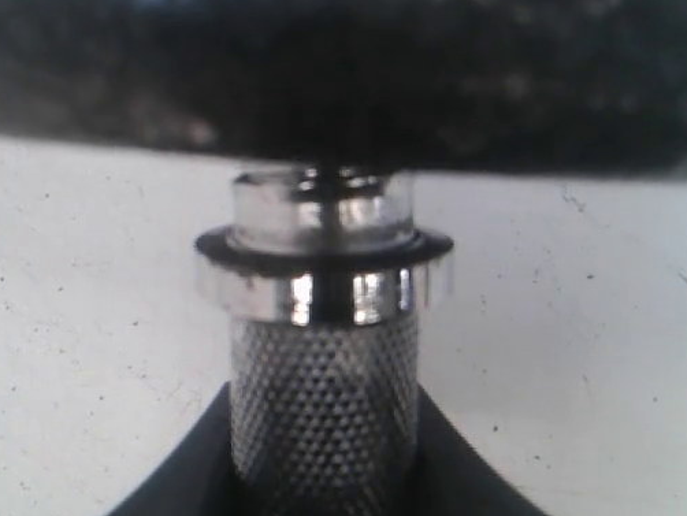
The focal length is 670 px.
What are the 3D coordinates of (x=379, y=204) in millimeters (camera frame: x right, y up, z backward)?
(4, 6, -81)

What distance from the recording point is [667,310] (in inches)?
5.89

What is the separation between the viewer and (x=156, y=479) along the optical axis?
8.4cm

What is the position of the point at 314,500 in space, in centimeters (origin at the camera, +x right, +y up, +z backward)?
(-0.4, -2.9, -8.3)

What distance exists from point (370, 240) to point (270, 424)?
0.026 metres

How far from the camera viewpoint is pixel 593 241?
0.151m

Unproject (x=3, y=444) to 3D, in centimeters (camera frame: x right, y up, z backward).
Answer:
(-8.8, -4.8, -17.2)

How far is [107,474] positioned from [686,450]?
13.4cm

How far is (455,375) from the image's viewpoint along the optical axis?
15.6 cm

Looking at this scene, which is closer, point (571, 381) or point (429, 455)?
point (429, 455)

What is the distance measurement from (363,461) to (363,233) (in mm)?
28

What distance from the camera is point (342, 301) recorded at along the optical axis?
3.06 inches

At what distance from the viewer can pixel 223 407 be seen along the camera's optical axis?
0.336 feet

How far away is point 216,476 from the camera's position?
3.30 inches

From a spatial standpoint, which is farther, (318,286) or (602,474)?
(602,474)

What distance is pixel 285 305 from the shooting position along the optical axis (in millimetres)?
78

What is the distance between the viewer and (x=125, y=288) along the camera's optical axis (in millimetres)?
165

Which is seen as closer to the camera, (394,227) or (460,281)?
(394,227)

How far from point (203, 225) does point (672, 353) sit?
10.9 centimetres

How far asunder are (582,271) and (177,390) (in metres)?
0.098

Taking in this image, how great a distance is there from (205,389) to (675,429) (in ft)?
0.345
